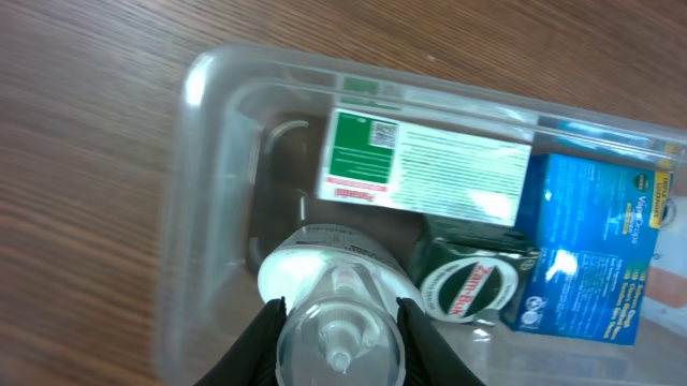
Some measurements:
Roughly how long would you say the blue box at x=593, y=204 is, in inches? 4.2 inches
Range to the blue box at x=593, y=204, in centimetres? 20.2 centimetres
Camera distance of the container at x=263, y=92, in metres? 0.213 metres
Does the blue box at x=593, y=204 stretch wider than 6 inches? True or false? false
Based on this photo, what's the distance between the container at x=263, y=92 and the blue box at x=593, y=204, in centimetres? 20.7 centimetres
